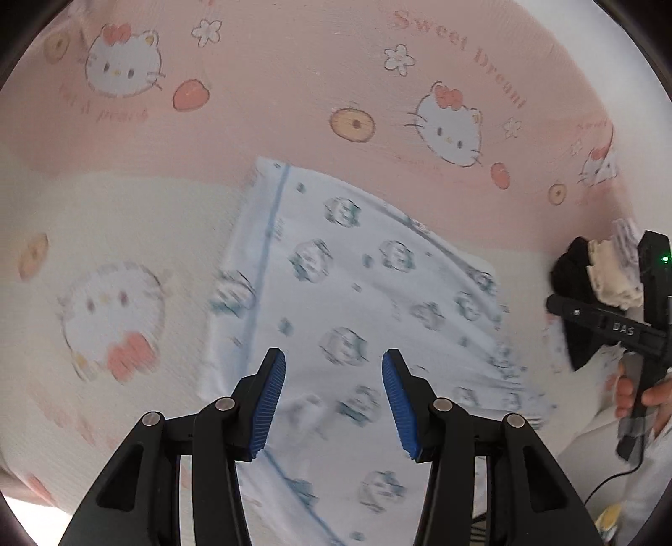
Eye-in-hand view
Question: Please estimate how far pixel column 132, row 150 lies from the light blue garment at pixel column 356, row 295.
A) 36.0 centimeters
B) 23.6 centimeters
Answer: A

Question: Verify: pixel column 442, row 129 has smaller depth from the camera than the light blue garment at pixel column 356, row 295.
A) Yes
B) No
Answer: B

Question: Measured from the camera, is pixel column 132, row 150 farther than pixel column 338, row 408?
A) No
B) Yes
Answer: B

